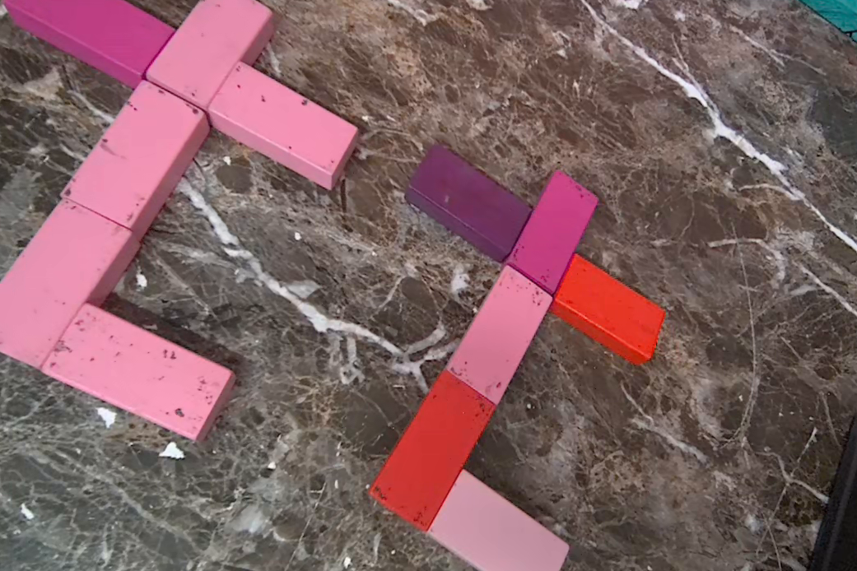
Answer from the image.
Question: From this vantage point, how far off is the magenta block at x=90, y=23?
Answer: 244 mm

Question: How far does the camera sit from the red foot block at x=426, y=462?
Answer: 244 mm

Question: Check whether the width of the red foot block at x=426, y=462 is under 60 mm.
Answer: yes

